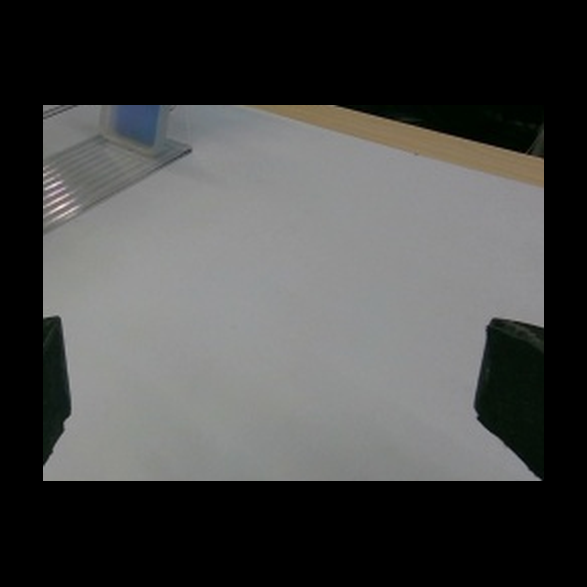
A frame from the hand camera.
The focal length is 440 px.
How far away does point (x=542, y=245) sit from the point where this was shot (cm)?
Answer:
29.4
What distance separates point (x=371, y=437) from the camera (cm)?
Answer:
19.1
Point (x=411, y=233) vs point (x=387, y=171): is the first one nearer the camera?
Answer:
Yes.
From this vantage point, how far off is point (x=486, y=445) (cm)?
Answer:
19.2
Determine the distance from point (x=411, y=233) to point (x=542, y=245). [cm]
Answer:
7.8
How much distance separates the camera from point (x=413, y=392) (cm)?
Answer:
20.9
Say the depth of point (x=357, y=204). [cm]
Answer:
31.9
